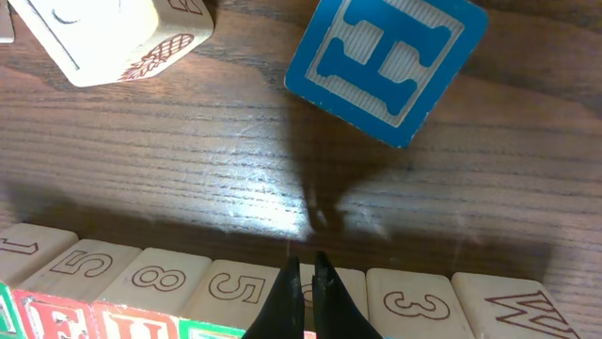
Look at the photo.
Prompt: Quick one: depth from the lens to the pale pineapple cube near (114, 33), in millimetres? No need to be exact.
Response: 67 millimetres

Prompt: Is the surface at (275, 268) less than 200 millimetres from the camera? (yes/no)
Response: yes

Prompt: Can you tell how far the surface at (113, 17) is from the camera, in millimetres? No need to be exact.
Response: 65 millimetres

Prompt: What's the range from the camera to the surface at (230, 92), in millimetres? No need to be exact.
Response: 98 millimetres

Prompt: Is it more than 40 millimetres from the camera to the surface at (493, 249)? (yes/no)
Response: yes

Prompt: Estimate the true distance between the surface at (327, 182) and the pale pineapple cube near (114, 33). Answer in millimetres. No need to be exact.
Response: 72 millimetres

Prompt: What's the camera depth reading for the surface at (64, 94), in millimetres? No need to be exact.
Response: 108 millimetres

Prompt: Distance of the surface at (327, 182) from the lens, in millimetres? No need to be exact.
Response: 104 millimetres

